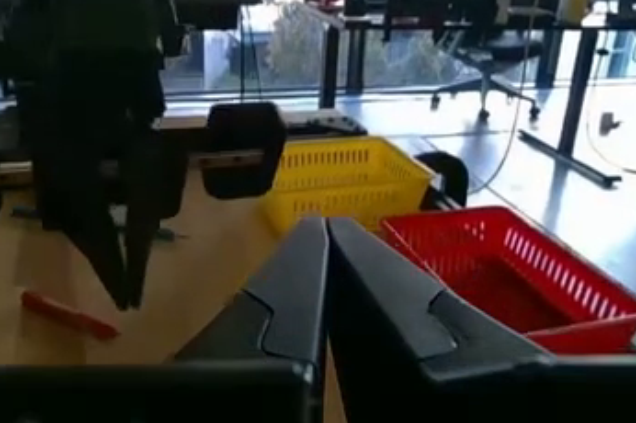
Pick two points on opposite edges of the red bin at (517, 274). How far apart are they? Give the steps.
True size ≈ 15.9 cm
Opposite edges: (427, 214), (629, 348)
Apparent size = √((629 - 427)² + (348 - 214)²) = 242 px
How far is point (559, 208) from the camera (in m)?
2.596
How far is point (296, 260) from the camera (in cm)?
8.3
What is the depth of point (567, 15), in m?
2.633
